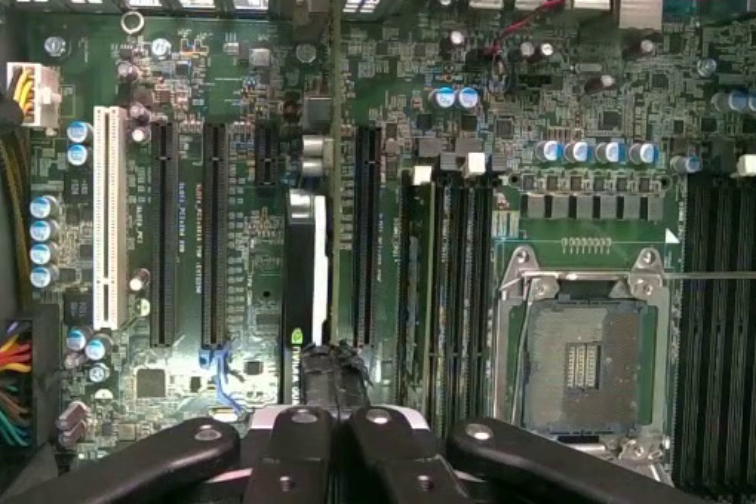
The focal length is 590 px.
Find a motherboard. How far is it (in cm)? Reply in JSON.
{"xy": [486, 193], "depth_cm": 23.8}
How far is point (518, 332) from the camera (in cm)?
24.5
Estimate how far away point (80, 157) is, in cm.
22.6
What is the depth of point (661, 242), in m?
0.248
